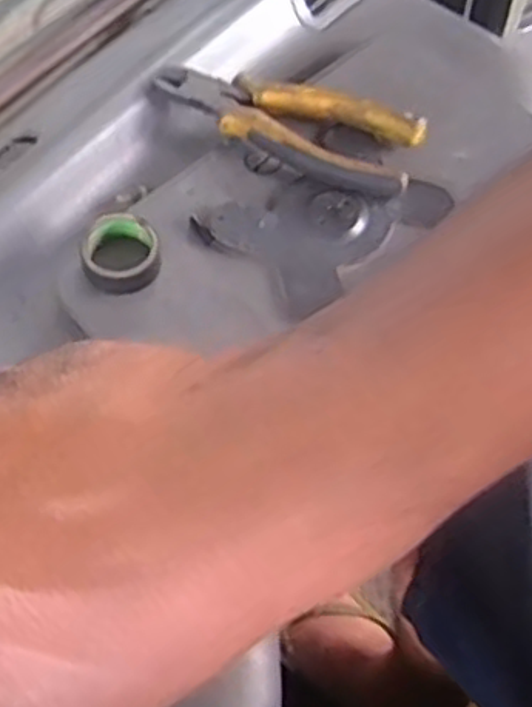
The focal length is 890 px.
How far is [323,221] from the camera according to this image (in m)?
0.479

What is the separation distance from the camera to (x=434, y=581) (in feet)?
1.904

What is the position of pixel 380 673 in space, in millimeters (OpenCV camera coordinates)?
(113, 318, 894)

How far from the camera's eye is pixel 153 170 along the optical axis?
1.744 feet

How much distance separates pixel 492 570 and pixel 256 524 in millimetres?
381

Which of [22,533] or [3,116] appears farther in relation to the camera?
[3,116]

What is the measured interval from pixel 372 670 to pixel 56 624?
2.444 feet

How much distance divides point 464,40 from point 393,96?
63 millimetres

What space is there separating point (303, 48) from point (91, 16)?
15.4 centimetres

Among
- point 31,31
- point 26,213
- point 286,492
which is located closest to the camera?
point 286,492

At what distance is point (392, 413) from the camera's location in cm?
21.3

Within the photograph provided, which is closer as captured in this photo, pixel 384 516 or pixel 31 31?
pixel 384 516

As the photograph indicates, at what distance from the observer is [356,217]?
1.596 feet

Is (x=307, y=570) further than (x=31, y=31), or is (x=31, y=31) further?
(x=31, y=31)

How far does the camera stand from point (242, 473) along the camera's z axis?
210 millimetres

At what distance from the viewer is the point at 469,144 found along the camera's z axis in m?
0.521

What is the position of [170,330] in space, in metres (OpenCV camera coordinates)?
(-0.048, -0.012, 0.449)

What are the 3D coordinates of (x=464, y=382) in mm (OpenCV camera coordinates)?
(47, 7, 213)

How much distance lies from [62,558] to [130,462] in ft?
0.089

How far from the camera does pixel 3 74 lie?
56.8cm

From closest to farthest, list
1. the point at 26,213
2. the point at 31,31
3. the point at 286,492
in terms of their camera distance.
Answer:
the point at 286,492 → the point at 26,213 → the point at 31,31

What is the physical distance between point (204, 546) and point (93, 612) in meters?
0.031

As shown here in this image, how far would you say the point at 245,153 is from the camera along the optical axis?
505mm
